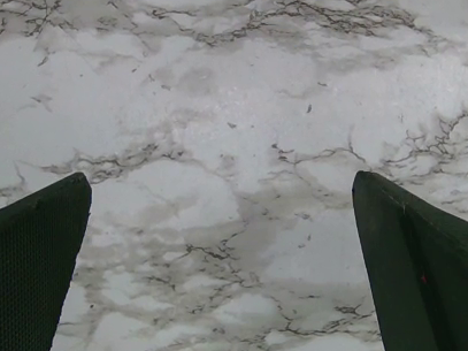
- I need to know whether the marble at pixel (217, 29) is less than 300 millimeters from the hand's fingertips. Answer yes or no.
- yes
